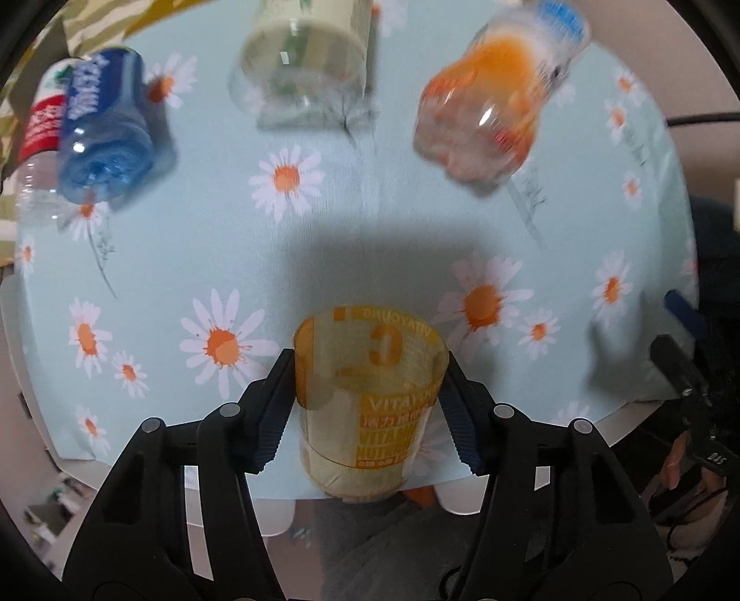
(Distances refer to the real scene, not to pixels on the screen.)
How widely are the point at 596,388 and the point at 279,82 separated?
1.055 feet

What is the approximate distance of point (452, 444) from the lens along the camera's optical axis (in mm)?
168

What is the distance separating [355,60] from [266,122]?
6.4 centimetres

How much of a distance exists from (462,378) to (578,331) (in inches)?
5.88

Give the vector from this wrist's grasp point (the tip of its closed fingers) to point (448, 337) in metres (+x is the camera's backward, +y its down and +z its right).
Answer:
(-0.030, -0.002, 0.047)

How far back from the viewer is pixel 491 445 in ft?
0.21

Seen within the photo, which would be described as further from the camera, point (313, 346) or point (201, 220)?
point (201, 220)

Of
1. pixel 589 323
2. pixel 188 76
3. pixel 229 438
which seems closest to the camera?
pixel 229 438

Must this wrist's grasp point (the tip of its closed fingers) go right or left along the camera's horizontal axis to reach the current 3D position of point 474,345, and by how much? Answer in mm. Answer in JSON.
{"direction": "right", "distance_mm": 65}

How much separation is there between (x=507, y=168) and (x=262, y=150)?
0.13 metres

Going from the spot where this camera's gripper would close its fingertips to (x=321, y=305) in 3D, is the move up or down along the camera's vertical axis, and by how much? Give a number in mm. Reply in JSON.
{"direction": "up", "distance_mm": 22}

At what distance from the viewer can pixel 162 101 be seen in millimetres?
124

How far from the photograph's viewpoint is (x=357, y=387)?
0.08 meters

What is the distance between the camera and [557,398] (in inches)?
6.95

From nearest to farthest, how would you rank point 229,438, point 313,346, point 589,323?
1. point 229,438
2. point 313,346
3. point 589,323

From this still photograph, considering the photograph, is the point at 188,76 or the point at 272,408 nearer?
the point at 272,408

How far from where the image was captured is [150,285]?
139mm

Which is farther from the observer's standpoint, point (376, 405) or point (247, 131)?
point (247, 131)

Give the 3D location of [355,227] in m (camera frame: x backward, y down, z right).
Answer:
(-0.148, -0.029, -0.007)

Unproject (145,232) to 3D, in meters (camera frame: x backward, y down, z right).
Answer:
(-0.135, -0.031, -0.137)

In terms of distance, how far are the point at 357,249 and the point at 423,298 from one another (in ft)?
0.15

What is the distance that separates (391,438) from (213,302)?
0.394 feet

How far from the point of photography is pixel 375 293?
0.15m

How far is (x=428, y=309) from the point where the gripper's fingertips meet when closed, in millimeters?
48

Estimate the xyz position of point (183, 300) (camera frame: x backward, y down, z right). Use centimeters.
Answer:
(-14.2, 1.0, -10.8)

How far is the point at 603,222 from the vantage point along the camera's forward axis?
0.546ft

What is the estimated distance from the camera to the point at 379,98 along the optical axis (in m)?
0.14
